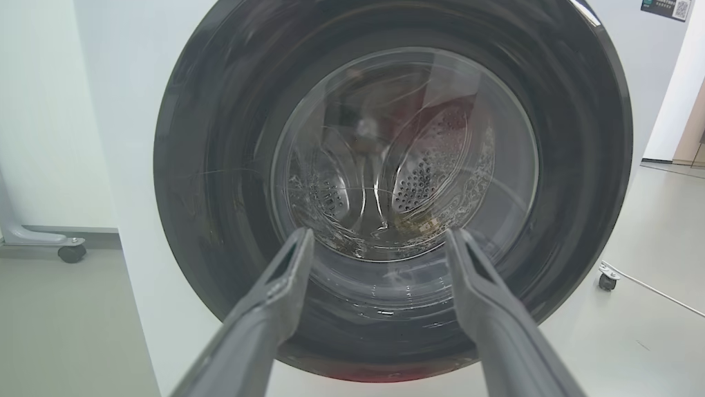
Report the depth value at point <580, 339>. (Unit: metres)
0.860 m.
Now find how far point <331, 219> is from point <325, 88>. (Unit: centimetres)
15.4 cm.
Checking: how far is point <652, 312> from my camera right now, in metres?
1.002 m.
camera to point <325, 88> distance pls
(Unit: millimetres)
323 mm.
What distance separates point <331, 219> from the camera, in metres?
0.411 m.
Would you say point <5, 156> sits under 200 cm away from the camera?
Yes.
